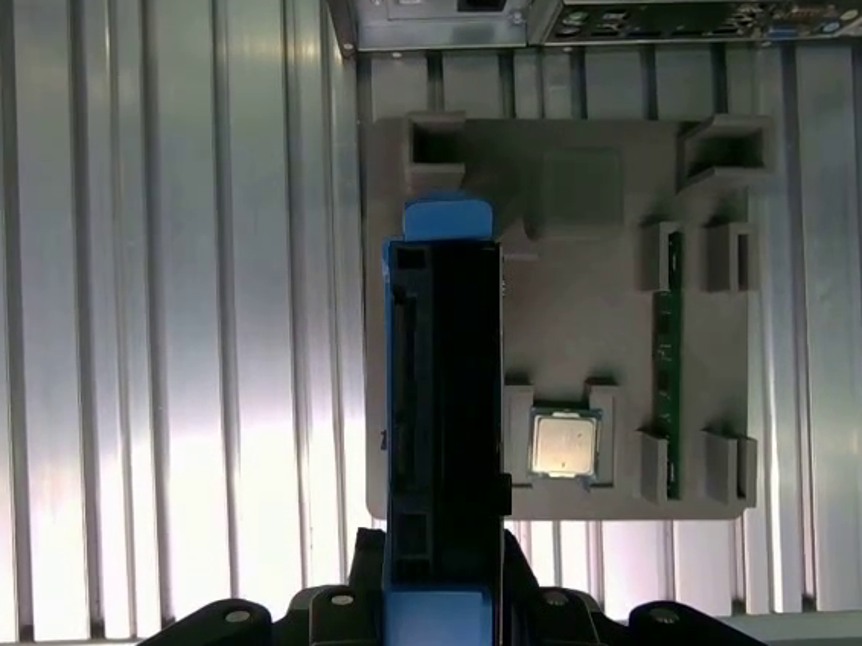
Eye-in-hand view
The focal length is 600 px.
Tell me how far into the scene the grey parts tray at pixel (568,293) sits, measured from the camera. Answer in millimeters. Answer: Somewhere near 326 millimeters.
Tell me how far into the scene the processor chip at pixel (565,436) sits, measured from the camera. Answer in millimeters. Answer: Somewhere near 314 millimeters.
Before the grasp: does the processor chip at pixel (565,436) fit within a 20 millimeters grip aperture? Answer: no
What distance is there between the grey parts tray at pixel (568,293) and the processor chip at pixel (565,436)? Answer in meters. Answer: About 0.076 meters.
